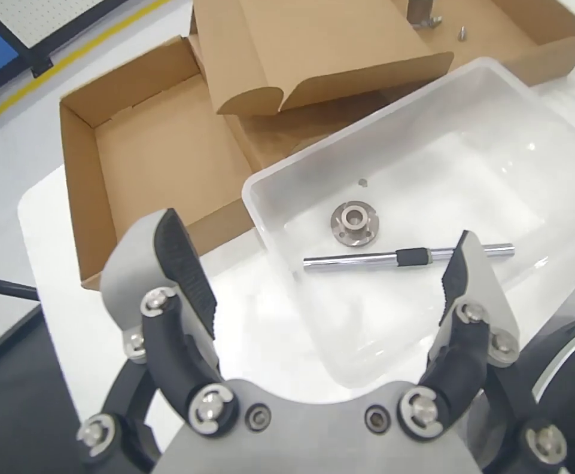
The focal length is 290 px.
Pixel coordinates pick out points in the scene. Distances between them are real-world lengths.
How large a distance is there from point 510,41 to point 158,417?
0.694 meters

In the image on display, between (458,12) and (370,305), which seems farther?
(458,12)

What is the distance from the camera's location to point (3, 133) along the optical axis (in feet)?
4.867

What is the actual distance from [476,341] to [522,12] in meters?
0.565

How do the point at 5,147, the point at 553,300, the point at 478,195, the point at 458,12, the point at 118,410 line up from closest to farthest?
the point at 118,410, the point at 553,300, the point at 478,195, the point at 458,12, the point at 5,147

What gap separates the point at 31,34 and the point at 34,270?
185.9cm

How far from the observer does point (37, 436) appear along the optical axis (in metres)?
0.537

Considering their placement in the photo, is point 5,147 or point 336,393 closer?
point 336,393

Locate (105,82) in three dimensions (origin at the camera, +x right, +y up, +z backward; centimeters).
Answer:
(-28.4, 23.9, -43.3)

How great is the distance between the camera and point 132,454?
2.83 inches

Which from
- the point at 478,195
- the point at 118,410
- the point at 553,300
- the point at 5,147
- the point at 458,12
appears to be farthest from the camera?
the point at 5,147

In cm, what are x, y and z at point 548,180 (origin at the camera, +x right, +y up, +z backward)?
(28.0, 6.0, -27.6)

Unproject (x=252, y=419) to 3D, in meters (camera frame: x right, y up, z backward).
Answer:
(-0.008, -0.040, -0.065)

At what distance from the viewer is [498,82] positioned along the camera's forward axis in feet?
0.873

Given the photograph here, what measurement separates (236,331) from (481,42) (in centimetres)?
53.9

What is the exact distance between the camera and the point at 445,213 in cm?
32.6

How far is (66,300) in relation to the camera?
1.291 feet

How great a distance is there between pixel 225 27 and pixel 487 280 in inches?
16.08

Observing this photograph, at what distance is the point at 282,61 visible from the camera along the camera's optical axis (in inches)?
13.09

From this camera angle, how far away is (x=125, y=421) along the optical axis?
0.078 meters

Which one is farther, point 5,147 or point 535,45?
point 5,147

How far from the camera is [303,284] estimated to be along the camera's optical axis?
1.088 feet

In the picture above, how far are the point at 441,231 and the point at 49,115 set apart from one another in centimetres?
190.7
